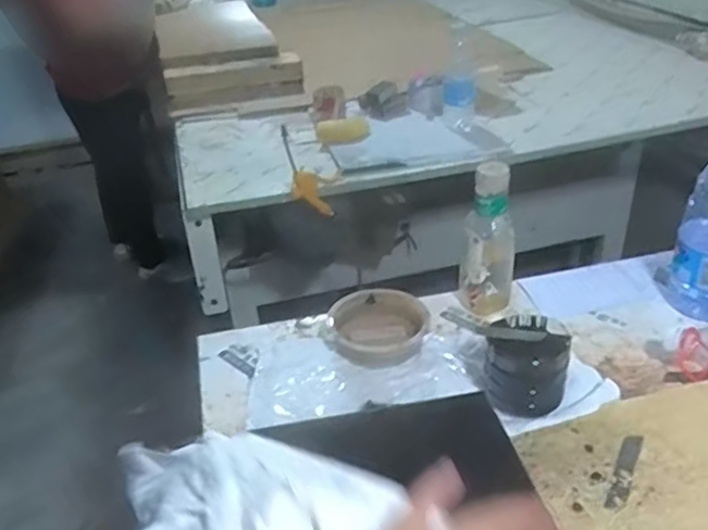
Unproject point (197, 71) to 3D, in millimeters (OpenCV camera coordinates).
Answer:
(-388, -481, 1619)

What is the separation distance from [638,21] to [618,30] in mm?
66

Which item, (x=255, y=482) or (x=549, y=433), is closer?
(x=255, y=482)

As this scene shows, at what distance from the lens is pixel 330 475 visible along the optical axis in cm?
41.2

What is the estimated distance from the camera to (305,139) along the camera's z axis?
4.695 feet

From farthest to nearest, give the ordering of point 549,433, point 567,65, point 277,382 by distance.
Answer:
1. point 567,65
2. point 277,382
3. point 549,433

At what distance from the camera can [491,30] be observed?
199.0 cm

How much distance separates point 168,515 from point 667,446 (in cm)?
51.2

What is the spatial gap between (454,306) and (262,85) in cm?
93.4

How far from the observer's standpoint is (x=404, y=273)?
1.87 m

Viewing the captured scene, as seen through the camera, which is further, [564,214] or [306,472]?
[564,214]

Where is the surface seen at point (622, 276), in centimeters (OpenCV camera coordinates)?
(39.0, 1.7, 95.9)

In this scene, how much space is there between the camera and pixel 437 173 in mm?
1289

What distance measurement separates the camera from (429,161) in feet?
4.12

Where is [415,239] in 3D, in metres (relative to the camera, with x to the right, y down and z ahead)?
(0.175, -0.072, 1.858)

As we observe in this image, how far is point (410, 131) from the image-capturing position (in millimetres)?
1424

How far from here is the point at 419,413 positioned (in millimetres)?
496

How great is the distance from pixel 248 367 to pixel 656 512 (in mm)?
482

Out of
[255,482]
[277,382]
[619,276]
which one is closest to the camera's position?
[255,482]

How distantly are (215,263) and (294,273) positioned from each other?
1.347 ft

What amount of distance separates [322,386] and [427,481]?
407 mm

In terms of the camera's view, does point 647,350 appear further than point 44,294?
No

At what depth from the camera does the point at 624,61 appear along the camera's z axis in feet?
5.93
